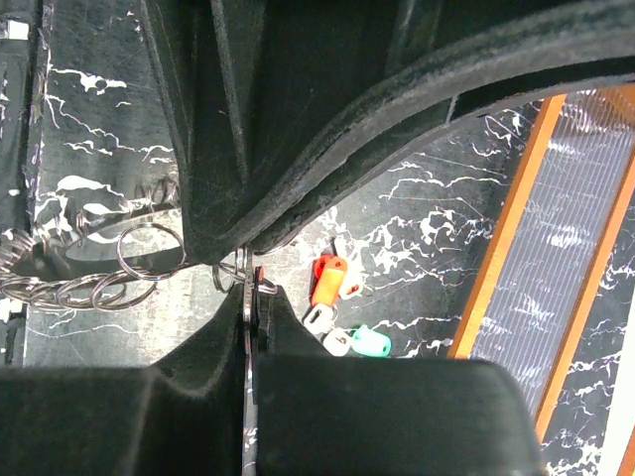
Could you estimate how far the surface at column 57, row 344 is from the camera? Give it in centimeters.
26.2 centimeters.
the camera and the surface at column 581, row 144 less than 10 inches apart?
No.
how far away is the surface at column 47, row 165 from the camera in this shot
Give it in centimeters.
24.8 centimeters.
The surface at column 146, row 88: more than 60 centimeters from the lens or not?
No.
